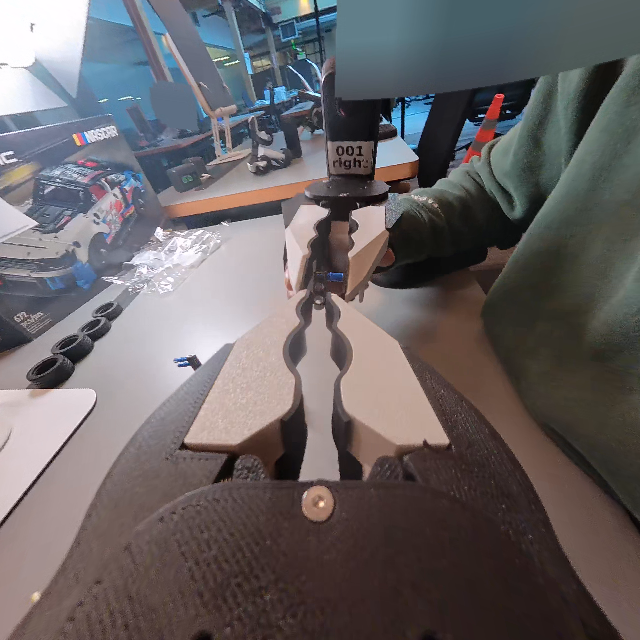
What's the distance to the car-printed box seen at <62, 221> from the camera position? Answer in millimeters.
The depth of the car-printed box seen at <62, 221> is 474 mm.
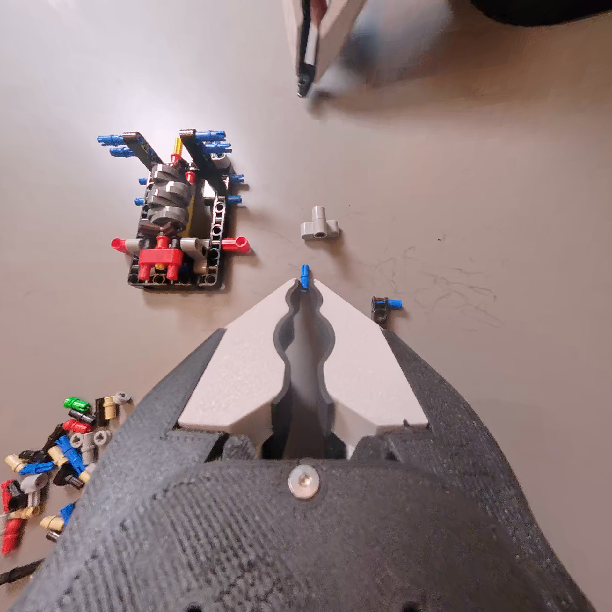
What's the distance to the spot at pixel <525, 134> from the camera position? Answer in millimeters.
The depth of the spot at pixel <525, 134> is 166 mm.
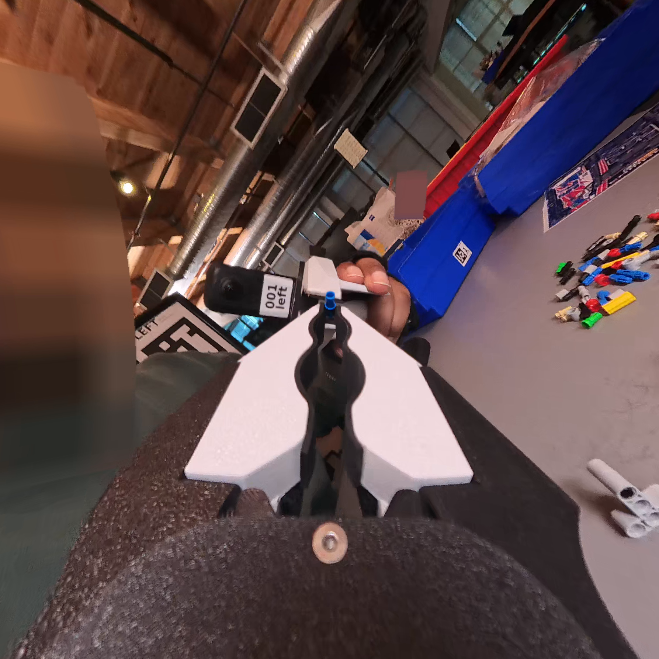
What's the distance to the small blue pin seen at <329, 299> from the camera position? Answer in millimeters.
The depth of the small blue pin seen at <329, 299> is 135 mm.
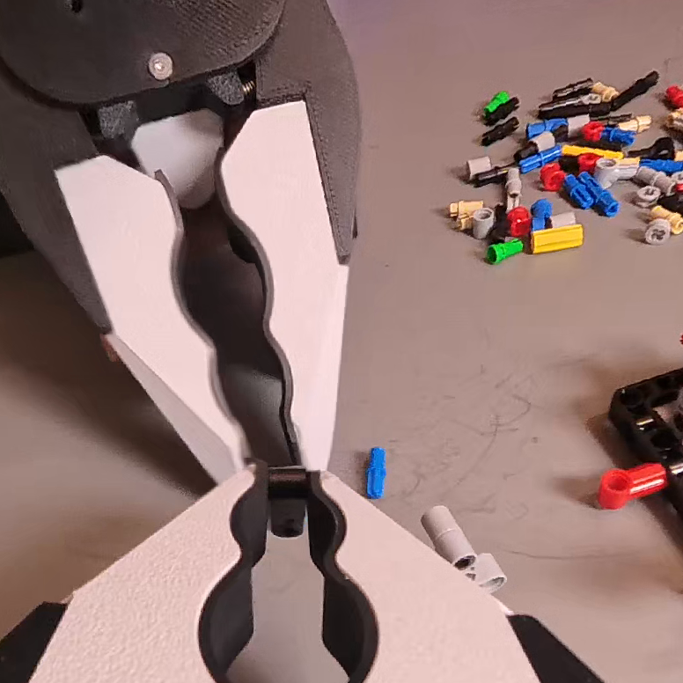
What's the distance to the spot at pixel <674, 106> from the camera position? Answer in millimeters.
The depth of the spot at pixel <674, 106> is 327 mm.
